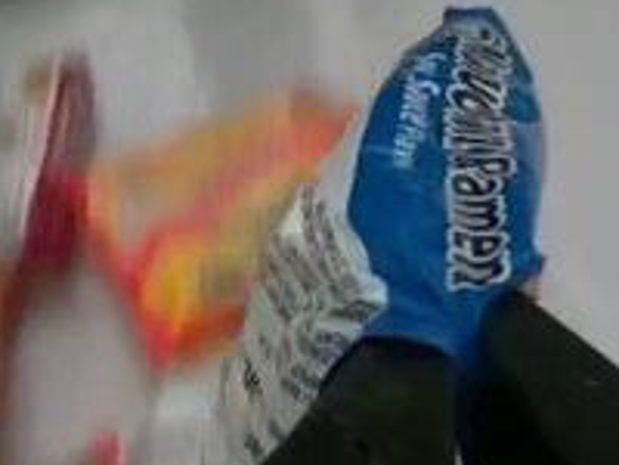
I'd like the distance from the camera to the surface at x=106, y=153. No need to be exact. Answer: approximately 20 inches
Kindly provide the distance between the surface at x=106, y=153 and the blue packet at x=422, y=193. No need to be exact. Answer: approximately 17 inches
Which lies at a shorter distance from the camera: the surface at x=264, y=426 or the surface at x=94, y=147? Answer: the surface at x=264, y=426
